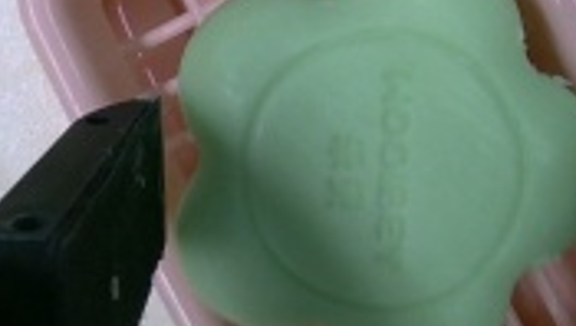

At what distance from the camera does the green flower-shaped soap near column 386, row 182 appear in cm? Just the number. 9.9
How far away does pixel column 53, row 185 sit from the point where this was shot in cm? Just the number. 7.4
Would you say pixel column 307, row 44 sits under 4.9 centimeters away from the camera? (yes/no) no
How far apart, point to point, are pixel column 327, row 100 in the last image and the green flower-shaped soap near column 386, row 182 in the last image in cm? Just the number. 1.4
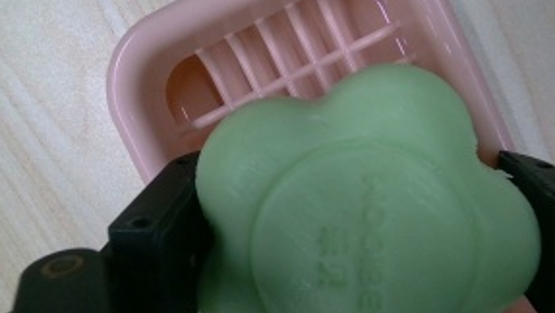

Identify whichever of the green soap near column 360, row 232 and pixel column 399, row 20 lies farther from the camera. pixel column 399, row 20
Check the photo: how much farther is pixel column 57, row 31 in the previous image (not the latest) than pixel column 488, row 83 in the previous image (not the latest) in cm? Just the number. 2.1
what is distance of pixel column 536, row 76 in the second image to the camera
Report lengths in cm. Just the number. 12.3
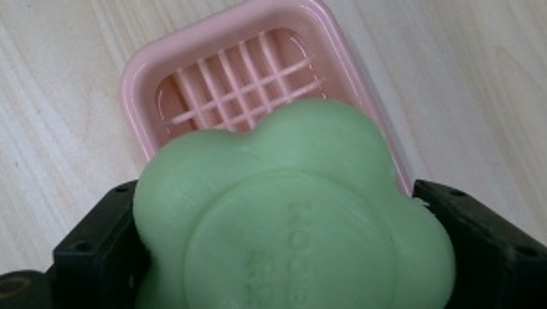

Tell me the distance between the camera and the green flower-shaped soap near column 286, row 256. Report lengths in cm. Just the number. 6.5
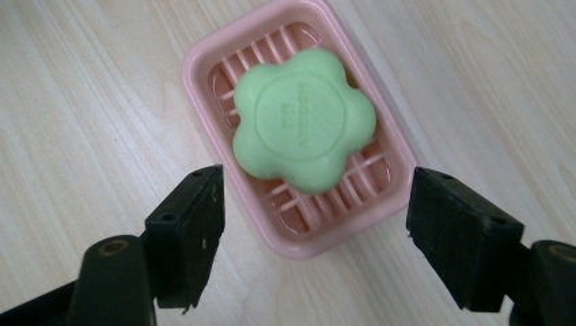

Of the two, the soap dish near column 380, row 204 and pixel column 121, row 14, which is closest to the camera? soap dish near column 380, row 204
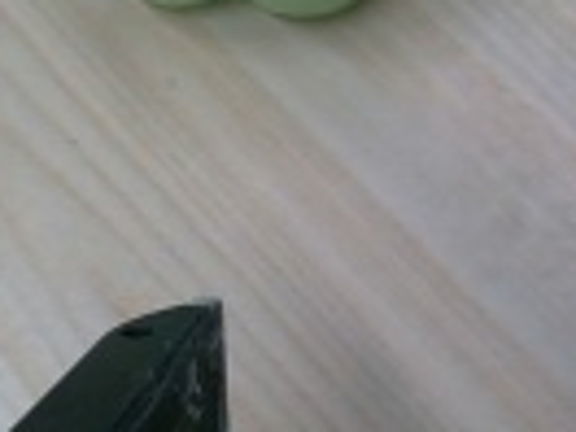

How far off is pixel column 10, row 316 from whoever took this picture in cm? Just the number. 15.2
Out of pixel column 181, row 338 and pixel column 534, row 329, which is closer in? pixel column 181, row 338
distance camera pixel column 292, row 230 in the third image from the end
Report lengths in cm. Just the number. 6.5
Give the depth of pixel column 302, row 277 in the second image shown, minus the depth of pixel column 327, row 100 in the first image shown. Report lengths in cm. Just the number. -3.1
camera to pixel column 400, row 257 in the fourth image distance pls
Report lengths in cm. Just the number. 17.1
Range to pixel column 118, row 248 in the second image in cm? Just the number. 6.8
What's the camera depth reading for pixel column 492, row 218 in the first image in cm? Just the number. 10.0
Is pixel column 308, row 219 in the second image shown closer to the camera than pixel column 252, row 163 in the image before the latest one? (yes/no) yes
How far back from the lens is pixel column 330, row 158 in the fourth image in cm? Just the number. 12.4
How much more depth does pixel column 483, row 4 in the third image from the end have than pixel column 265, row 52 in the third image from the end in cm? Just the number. 2.5
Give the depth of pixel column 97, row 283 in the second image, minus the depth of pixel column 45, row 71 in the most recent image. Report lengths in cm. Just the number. -10.4
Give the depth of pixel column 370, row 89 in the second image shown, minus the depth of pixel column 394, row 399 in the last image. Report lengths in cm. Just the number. -6.4
